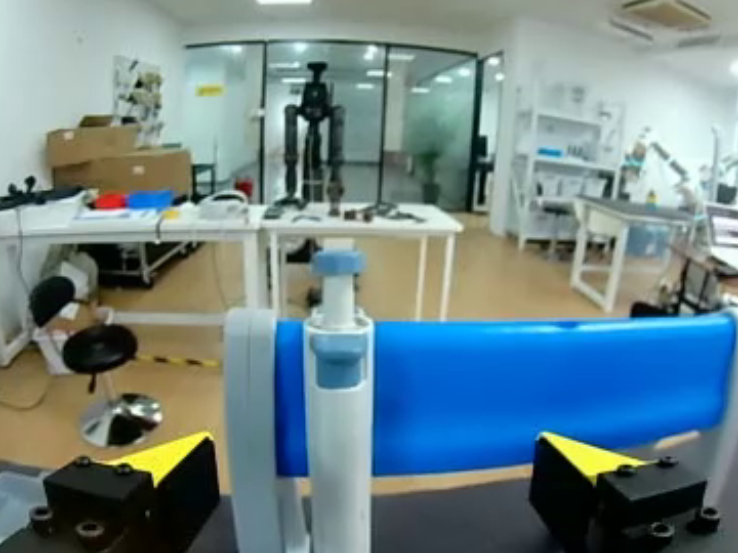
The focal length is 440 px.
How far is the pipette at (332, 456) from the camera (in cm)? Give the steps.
Physical size ≈ 2.3 cm
Edge pixels: (308, 456), (372, 456)
Size in the image = 372 − 308 = 64 px
Depth = focal length × physical size / size in the image = 440 × 2.3 / 64 = 15.8 cm
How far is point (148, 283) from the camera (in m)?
2.84
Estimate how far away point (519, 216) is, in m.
4.39
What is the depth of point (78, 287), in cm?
207.9
